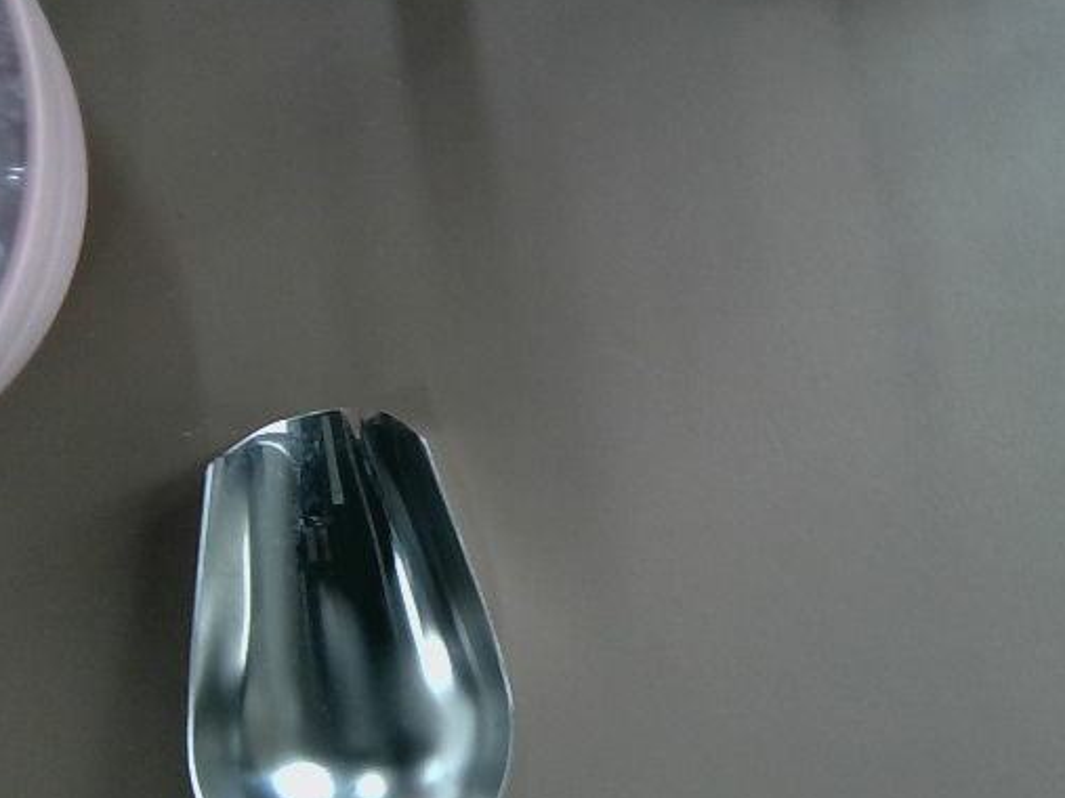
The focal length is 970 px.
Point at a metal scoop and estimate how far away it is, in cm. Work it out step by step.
Location: (351, 710)
Edges: (193, 654), (501, 666)
Size in pixels = √((501 − 193)² + (666 − 654)²) = 308 px
Physical size ≈ 9.5 cm
Distance from the camera = focal length × physical size / size in pixels = 970 × 9.5 / 308 = 29.9 cm
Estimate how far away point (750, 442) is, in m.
0.336
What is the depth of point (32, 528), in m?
0.324
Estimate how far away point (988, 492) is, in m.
0.341
